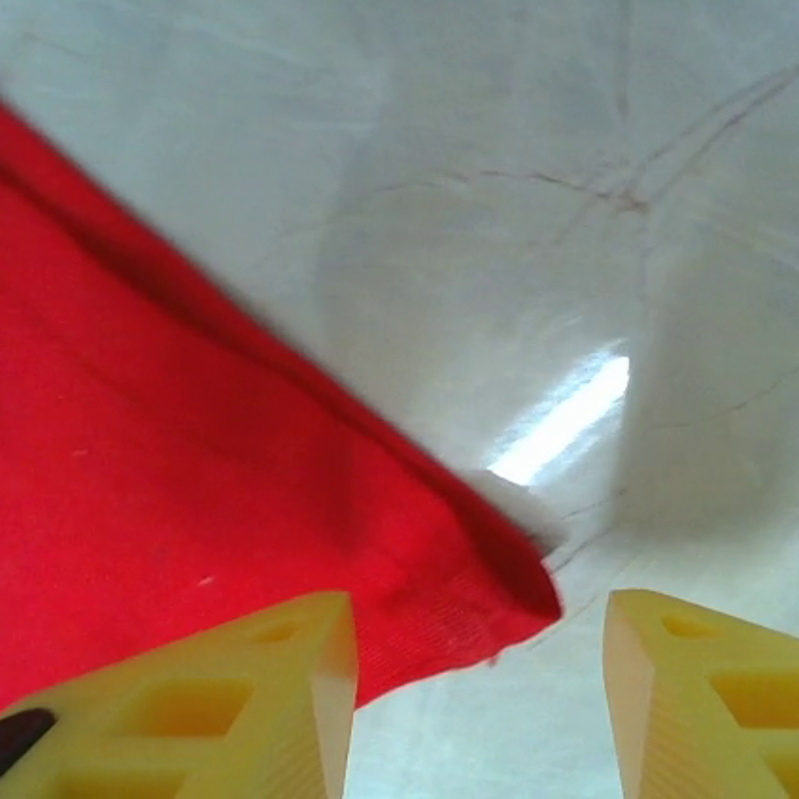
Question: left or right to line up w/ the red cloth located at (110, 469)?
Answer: Going by the photo, left.

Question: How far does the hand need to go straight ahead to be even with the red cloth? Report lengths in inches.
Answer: It's 0.7 inches.

